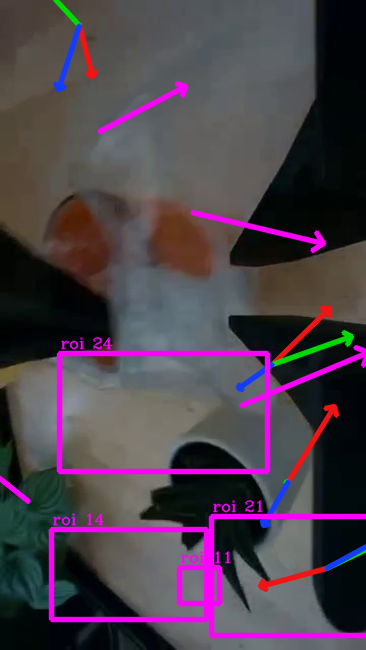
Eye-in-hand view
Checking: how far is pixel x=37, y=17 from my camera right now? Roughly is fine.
About 0.29 m
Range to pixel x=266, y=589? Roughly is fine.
About 0.28 m
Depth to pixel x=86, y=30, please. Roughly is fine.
About 0.26 m
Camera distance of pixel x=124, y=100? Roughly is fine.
About 0.26 m
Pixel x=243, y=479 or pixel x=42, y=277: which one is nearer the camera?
Pixel x=42, y=277
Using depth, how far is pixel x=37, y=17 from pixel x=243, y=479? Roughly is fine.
About 0.41 m
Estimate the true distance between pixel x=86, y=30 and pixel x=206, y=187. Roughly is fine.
About 0.17 m
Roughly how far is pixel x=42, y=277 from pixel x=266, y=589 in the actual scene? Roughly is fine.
About 0.32 m
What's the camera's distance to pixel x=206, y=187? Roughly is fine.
About 0.23 m
